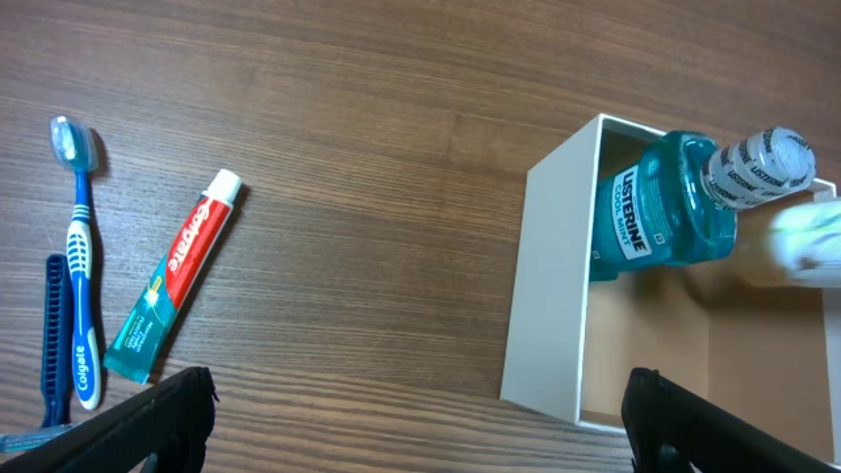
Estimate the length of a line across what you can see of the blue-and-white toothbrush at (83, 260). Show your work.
Actual span ≈ 18.4 cm
Opposite edges: (71, 118), (97, 404)
Apparent span = √((97 − 71)² + (404 − 118)²) = 287 px
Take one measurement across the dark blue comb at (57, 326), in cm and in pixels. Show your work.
Actual span ≈ 10.3 cm
Opposite edges: (53, 425), (61, 256)
Apparent span = √((61 − 53)² + (425 − 256)²) = 169 px
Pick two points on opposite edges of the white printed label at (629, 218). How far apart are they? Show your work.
Actual span ≈ 5.2 cm
Opposite edges: (622, 173), (635, 257)
Apparent span = √((635 − 622)² + (257 − 173)²) = 85 px
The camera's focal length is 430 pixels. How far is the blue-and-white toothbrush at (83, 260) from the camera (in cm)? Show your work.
Depth = focal length × actual span ÷ apparent span = 430 × 18.4 ÷ 287 = 27.6 cm
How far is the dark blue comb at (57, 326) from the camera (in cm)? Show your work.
Depth = focal length × actual span ÷ apparent span = 430 × 10.3 ÷ 169 = 26.2 cm
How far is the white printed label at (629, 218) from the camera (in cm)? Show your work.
Depth = focal length × actual span ÷ apparent span = 430 × 5.2 ÷ 85 = 26.3 cm
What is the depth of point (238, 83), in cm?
32.9
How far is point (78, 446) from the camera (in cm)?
6.1
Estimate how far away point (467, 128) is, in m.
0.361
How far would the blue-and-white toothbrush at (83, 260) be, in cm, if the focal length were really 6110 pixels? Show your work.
Depth = focal length × actual span ÷ apparent span = 6110 × 18.4 ÷ 287 = 391.7 cm
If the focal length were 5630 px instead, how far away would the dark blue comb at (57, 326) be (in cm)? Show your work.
Depth = focal length × actual span ÷ apparent span = 5630 × 10.3 ÷ 169 = 343.1 cm
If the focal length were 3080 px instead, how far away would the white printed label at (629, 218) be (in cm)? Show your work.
Depth = focal length × actual span ÷ apparent span = 3080 × 5.2 ÷ 85 = 188.4 cm
